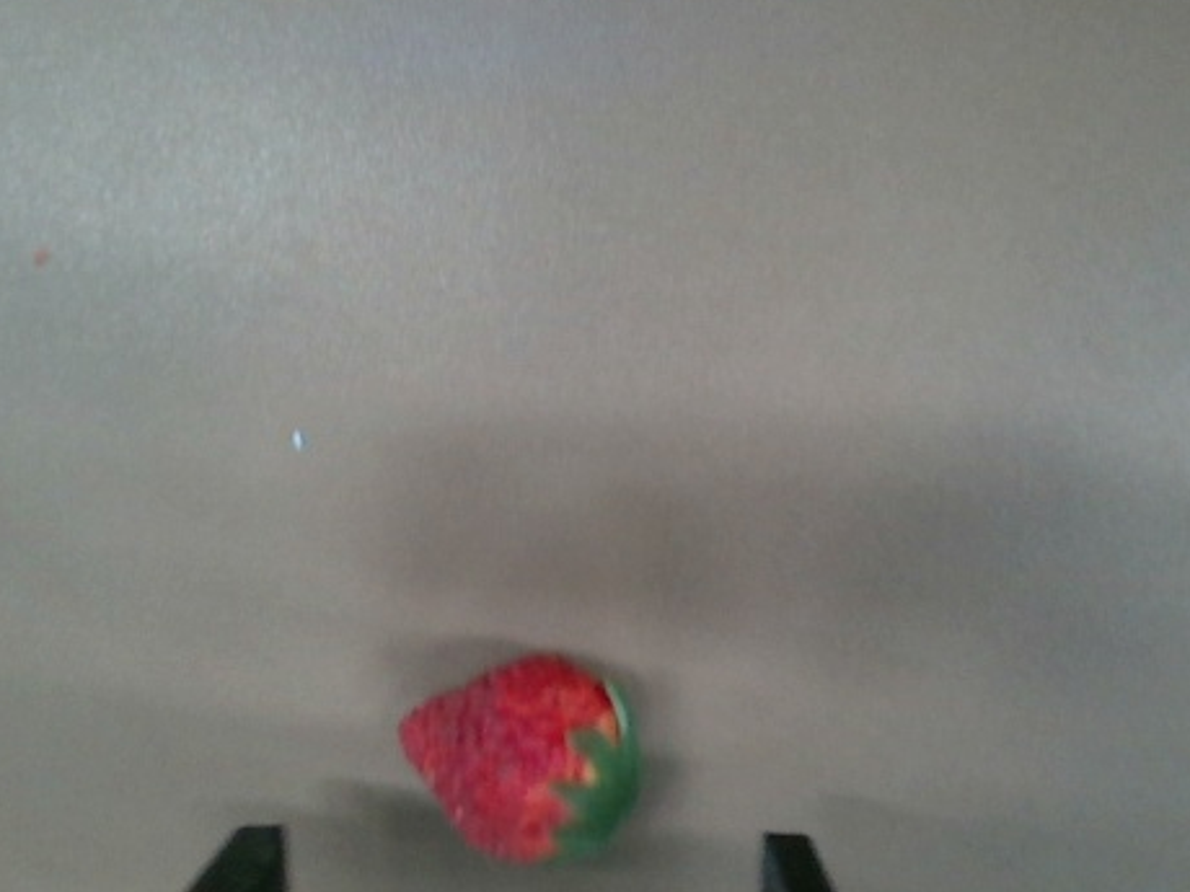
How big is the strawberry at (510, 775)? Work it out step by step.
Physical size ≈ 3.2 cm
Opposite edges: (443, 808), (630, 719)
Apparent size = √((630 - 443)² + (808 - 719)²) = 207 px
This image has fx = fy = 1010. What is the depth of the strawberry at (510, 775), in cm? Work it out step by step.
Distance = focal length × physical size / apparent size = 1010 × 3.2 / 207 = 15.6 cm
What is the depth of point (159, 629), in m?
0.168
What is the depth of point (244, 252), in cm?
15.8
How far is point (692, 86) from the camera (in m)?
0.153
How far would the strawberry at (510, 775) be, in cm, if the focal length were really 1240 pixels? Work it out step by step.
Distance = focal length × physical size / apparent size = 1240 × 3.2 / 207 = 19.2 cm
